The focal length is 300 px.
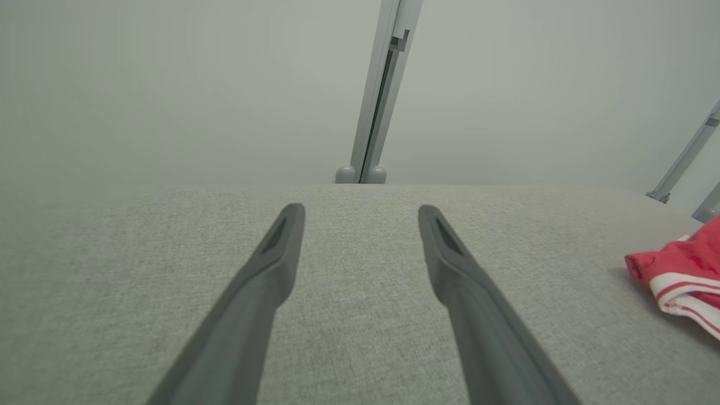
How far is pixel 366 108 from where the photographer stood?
549 mm

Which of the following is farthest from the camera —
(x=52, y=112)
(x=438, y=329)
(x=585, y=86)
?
(x=585, y=86)

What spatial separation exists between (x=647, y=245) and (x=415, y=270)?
275 millimetres

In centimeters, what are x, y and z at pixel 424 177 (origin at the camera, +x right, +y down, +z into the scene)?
(14.8, -5.8, 67.9)

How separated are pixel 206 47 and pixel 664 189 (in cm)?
137.1

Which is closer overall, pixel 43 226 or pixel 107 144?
pixel 43 226

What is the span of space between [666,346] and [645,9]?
29.96 inches

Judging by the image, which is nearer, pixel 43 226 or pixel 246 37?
pixel 43 226

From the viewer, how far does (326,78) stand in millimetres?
499

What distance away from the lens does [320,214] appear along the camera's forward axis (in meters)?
0.247

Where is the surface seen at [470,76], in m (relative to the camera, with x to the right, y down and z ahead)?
(0.214, -0.245, 0.564)

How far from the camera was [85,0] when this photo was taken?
1.188 feet

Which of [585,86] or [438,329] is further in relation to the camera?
[585,86]

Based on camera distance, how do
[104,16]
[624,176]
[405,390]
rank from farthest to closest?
[624,176] → [104,16] → [405,390]

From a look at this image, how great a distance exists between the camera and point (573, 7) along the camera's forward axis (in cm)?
53.4

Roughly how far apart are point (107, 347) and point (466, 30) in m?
0.610

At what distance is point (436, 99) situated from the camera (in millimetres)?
576

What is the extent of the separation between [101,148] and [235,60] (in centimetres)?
25.4

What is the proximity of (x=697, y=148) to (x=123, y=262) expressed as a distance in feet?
4.604

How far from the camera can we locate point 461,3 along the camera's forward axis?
19.09 inches

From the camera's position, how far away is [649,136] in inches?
31.55

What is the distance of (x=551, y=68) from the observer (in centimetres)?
59.8

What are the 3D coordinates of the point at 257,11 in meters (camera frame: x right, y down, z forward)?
(-0.147, -0.274, 0.420)
